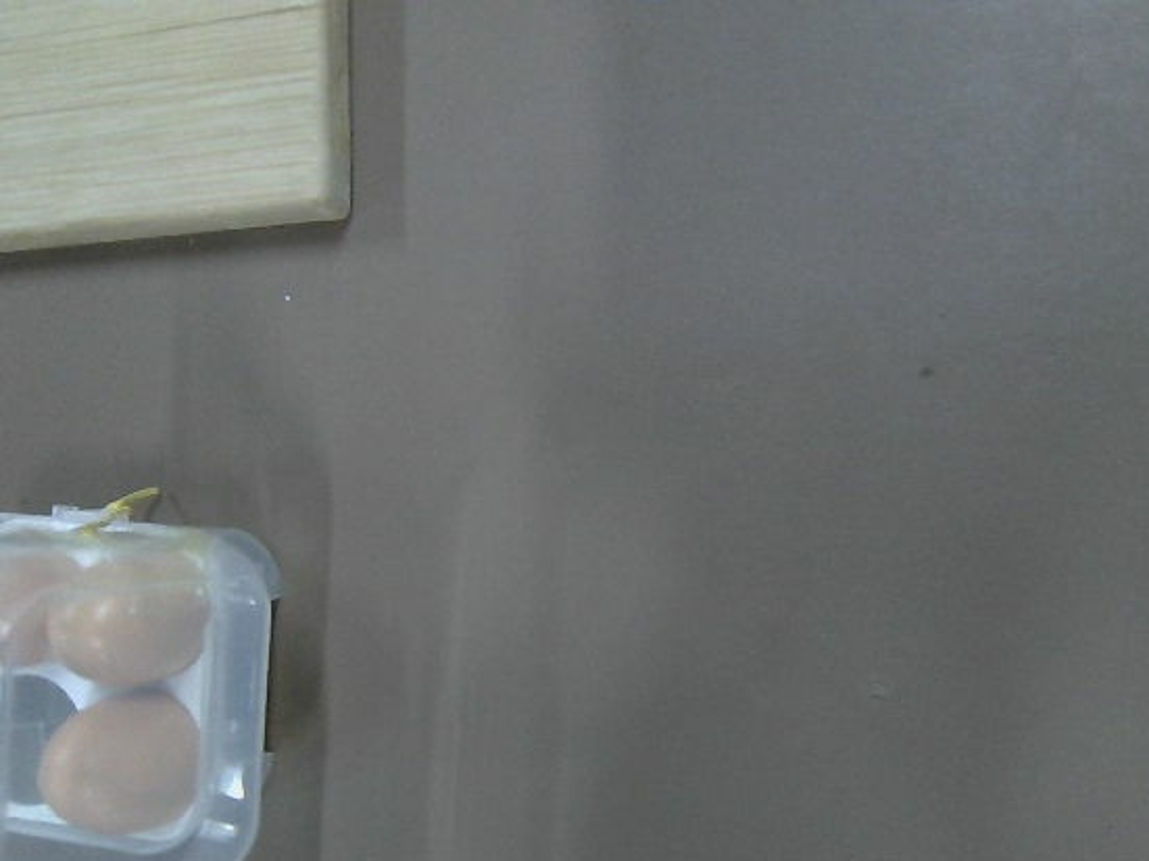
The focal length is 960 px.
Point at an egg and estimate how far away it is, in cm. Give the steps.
Pixel: (117, 772)
Edge pixels: (118, 697), (118, 834)
Span in the image = 834 - 697 = 137 px
Real span ≈ 4.1 cm
Distance = focal length × real span / span in the image = 960 × 4.1 / 137 = 28.7 cm
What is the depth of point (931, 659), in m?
0.280
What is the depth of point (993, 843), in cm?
27.6
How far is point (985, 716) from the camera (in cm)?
27.7
